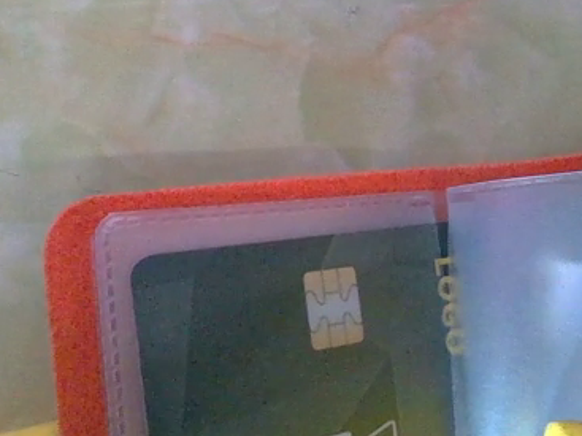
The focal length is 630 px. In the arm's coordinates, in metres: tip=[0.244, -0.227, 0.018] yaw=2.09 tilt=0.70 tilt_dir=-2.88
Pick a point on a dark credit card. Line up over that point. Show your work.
Dark credit card: pixel (281, 411)
Going straight down, the gripper lands at: (318, 414)
Offset right in the picture: about -0.007 m
Offset up in the picture: about 0.002 m
Picture right, in the arm's axes = (cos(yaw), sin(yaw)) = (cos(2.09), sin(2.09)) = (-0.496, 0.868)
Picture up, in the arm's axes = (-sin(yaw), cos(yaw)) = (-0.868, -0.496)
Move = offset right * picture right + offset up * picture up = -0.007 * (-0.496, 0.868) + 0.002 * (-0.868, -0.496) = (0.002, -0.007) m
New position = tip + move = (0.244, -0.227) + (0.002, -0.007) = (0.246, -0.234) m
Length of the move = sqrt(0.002^2 + (-0.007)^2) = 0.007 m
Lined up to begin with (within 0.02 m)? 0.007 < 0.02, so yes
